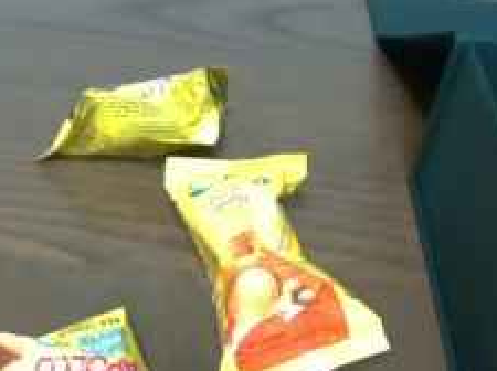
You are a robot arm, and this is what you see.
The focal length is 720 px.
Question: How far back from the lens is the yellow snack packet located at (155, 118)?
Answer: About 35.9 cm.

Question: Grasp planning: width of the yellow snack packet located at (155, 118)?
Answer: About 3.7 cm.

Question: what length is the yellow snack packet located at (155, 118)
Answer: About 8.6 cm.

